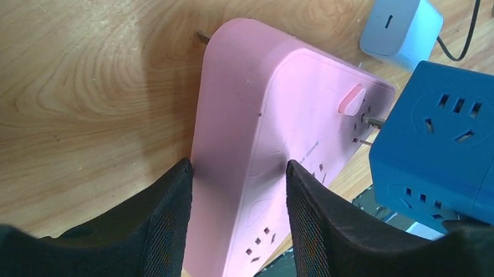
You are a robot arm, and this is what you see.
- Would telling the robot to swing its gripper leftward in the camera frame send it away from it or toward it, with respect to the blue cube socket located at 465,150?
- Away from it
- If you convert top-origin pixel y to y-up coordinates using y' = height - y, which has the smaller y', the white charger plug located at 405,21 or the blue cube socket located at 465,150?
- The blue cube socket
